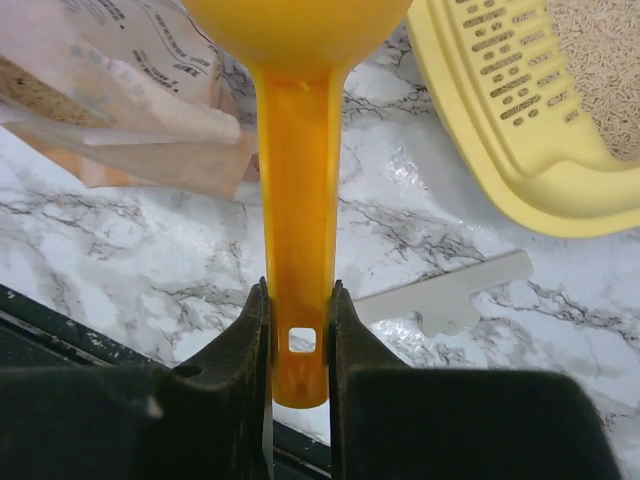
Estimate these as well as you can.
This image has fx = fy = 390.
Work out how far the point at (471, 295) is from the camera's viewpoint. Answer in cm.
~31.4 cm.
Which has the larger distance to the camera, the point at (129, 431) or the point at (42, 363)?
The point at (42, 363).
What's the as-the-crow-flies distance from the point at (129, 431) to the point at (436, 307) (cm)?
~30.5 cm.
